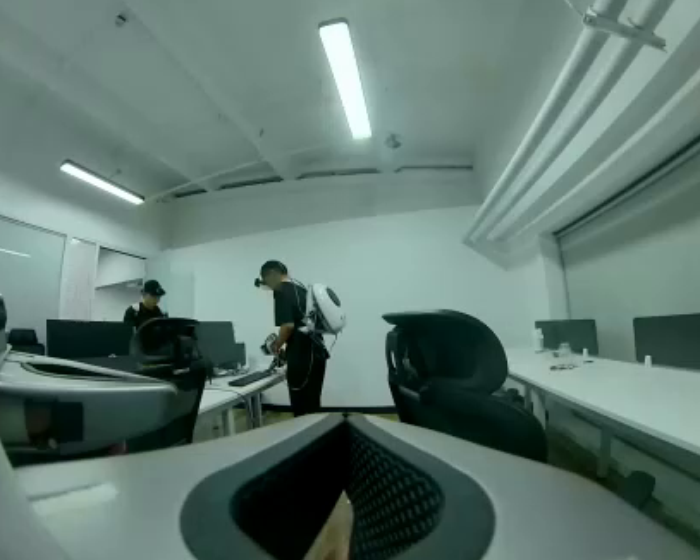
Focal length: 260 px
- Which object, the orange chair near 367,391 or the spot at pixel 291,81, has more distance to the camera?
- I'd need a view that shows the orange chair, and this one doesn't.
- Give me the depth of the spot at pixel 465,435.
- 0.39 metres
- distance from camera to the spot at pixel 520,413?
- 0.30 metres
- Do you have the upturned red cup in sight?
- No
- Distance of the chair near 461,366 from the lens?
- 0.45 metres
